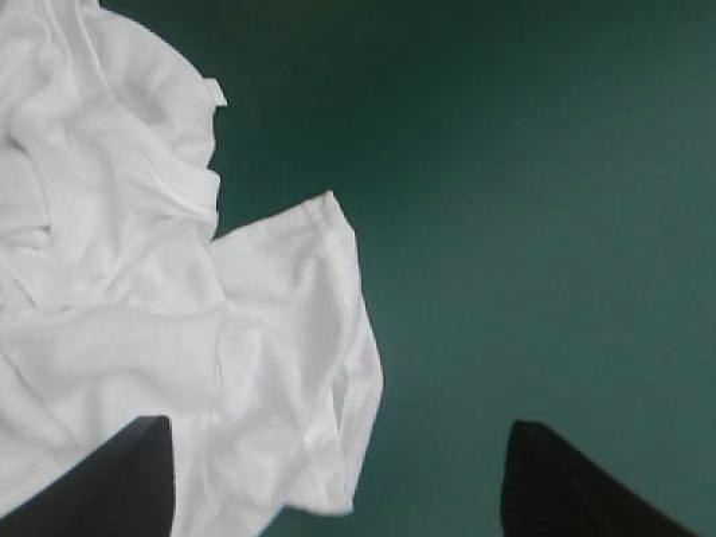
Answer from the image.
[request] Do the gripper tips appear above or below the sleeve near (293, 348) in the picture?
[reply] Below
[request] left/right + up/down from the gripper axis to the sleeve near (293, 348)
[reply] Left: 22 mm, down: 73 mm
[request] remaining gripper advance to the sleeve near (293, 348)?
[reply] Around 202 mm
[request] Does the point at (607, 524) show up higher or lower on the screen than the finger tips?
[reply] Lower
